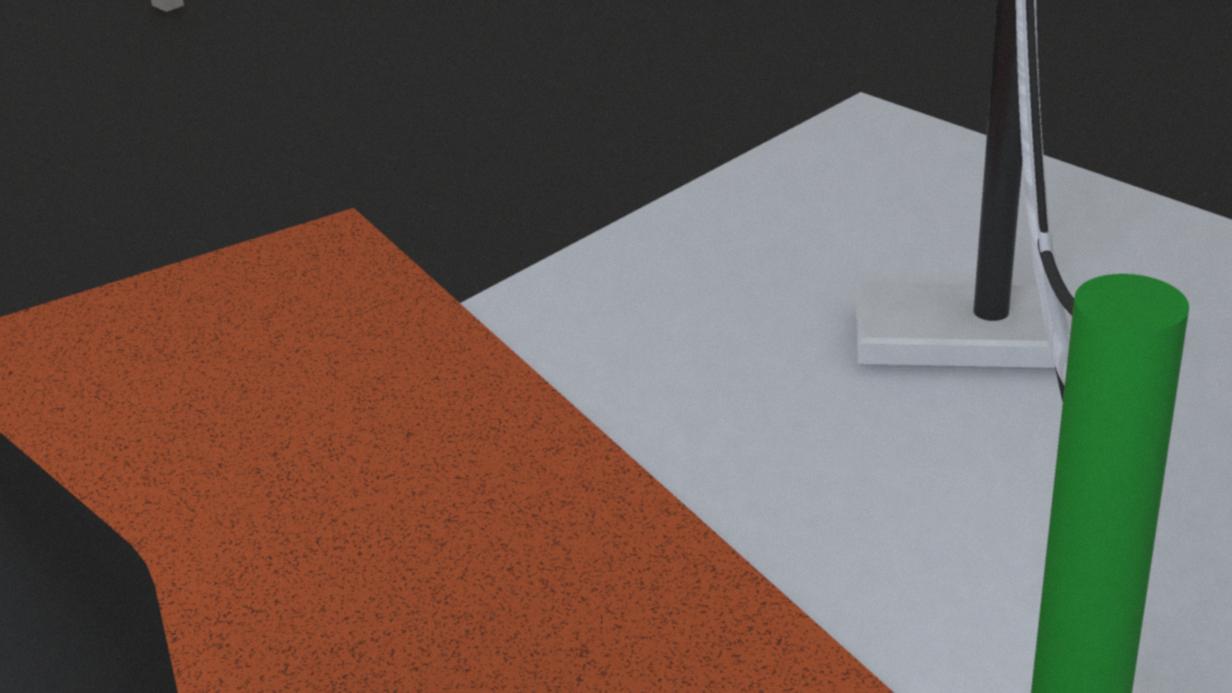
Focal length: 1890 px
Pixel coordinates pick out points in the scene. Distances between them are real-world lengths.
- Distance (the spot at pixel <439, 164>, the spot at pixel <80, 673>): 207.4 cm
- range to the spot at pixel <1178, 437>: 81.5 cm
- depth at the spot at pixel <776, 616>: 72.4 cm
- the spot at pixel <1178, 437> distance from the spot at pixel <1046, 682>: 27.8 cm
- distance the spot at pixel <33, 633> to the spot at pixel <671, 222>: 66.7 cm
- the spot at pixel <439, 164> camera depth: 240.5 cm
- the spot at pixel <33, 633> camera depth: 35.0 cm
